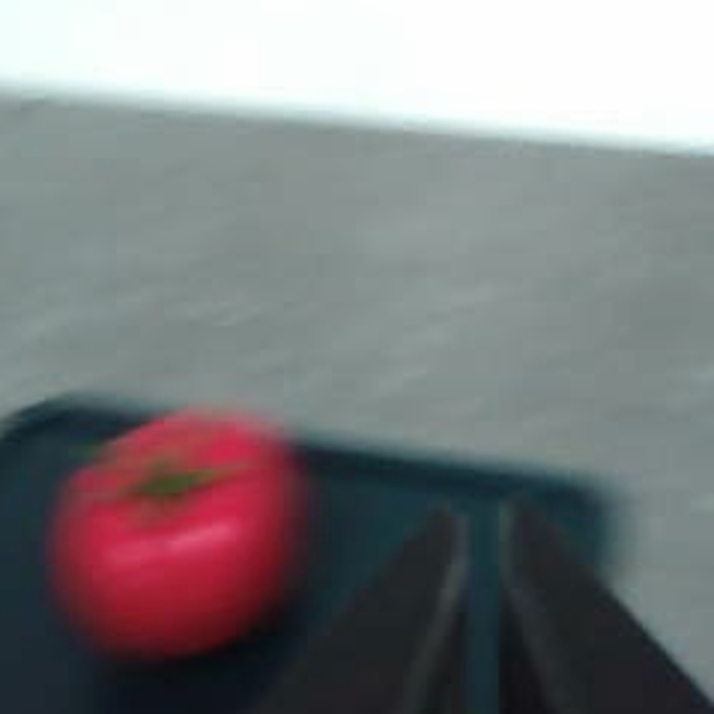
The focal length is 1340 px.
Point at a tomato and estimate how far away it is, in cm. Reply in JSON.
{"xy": [174, 530], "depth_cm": 43.6}
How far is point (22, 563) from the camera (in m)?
0.512
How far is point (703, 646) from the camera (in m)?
0.467
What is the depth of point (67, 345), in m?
0.628
